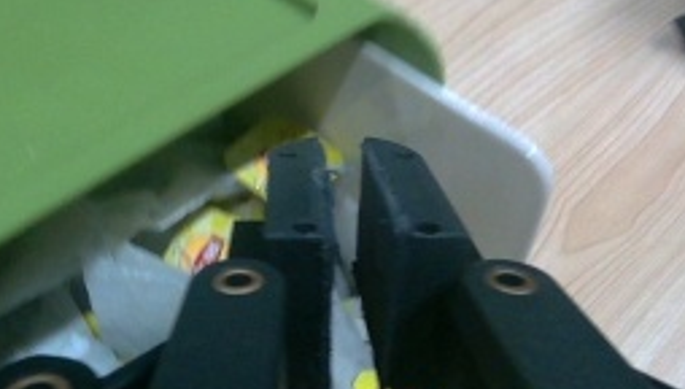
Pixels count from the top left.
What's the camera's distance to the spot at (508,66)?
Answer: Approx. 32.8 centimetres
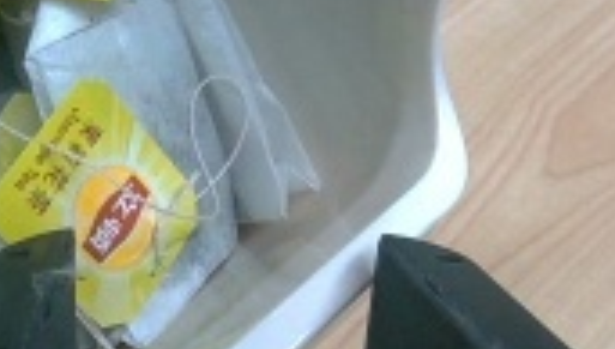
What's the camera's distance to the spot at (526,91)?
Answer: Approx. 24.1 centimetres
